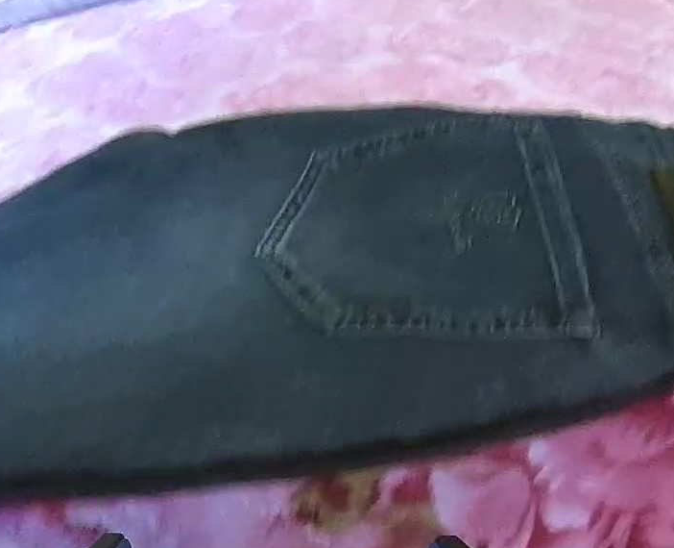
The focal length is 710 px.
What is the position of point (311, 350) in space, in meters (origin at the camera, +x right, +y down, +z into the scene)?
(-0.012, 0.035, 0.329)

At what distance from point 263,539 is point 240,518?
2.1 cm

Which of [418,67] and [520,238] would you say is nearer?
[520,238]

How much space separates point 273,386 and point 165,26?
0.618 m

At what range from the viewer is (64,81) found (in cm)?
70.8

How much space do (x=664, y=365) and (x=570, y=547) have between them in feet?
0.446

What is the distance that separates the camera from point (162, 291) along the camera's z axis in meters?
0.371

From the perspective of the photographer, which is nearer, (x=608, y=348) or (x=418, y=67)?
(x=608, y=348)

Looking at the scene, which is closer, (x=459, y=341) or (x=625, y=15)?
(x=459, y=341)

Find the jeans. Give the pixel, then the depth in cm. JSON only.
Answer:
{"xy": [108, 329], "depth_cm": 35.2}

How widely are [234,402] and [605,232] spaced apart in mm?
213

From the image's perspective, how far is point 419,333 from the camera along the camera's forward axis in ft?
1.085

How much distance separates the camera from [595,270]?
1.151ft

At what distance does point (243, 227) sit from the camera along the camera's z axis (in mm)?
402

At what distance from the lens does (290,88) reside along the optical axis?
24.47 inches

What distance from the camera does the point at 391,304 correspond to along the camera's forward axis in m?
0.344

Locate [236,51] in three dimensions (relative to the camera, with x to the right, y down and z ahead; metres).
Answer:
(-0.098, -0.229, 0.706)

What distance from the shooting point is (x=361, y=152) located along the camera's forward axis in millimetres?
425
